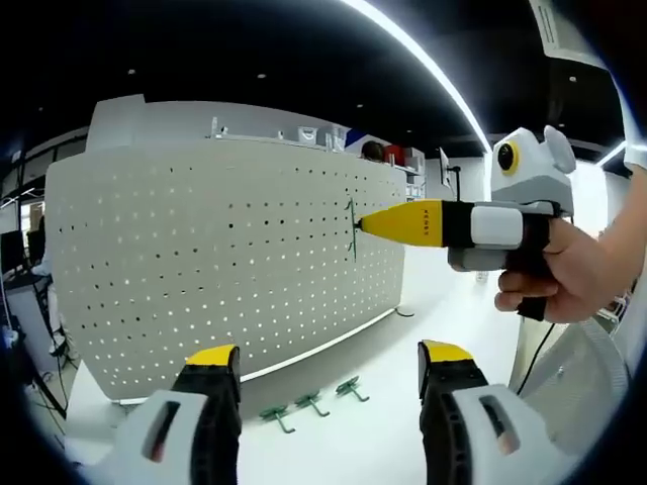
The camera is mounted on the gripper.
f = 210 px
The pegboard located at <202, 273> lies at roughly 241 millimeters from the camera.
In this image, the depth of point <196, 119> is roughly 1981 millimeters.
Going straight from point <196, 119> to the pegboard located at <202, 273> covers 2833 millimeters.
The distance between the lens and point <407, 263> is 1013 millimeters.
